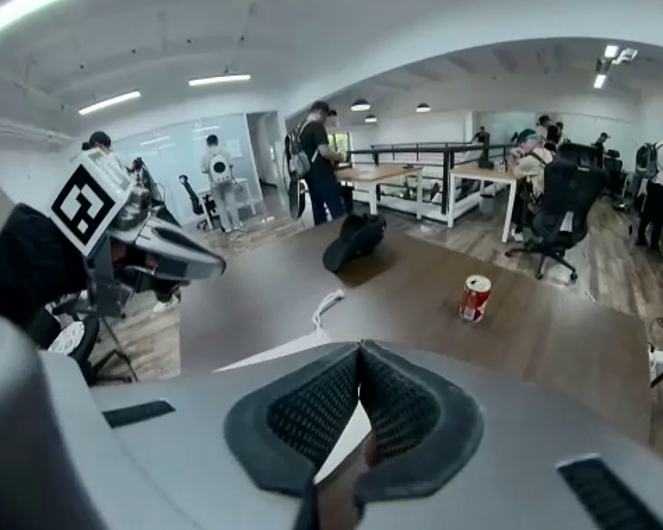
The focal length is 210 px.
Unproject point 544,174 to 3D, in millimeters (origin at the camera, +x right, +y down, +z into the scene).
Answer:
(1580, -638, 1003)

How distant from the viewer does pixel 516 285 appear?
1.386 ft

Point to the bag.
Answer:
(274, 354)

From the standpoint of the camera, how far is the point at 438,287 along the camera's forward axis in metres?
0.494

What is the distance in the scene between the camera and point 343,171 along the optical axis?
2.652 m

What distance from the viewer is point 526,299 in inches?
14.94

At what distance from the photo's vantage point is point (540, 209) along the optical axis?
1151 mm

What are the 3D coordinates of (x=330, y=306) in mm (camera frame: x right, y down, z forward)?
(-3, 103, 518)

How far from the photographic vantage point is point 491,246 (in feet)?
6.026

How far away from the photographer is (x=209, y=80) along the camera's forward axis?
8.859 ft

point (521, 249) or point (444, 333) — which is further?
point (521, 249)

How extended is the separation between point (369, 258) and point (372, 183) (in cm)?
155.9

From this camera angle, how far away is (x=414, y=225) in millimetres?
2586

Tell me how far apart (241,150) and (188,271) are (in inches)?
216.69

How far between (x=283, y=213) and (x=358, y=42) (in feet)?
10.645

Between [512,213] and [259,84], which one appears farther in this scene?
[259,84]

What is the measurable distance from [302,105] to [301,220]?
9.201 ft

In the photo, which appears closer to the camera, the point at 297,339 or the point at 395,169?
the point at 297,339
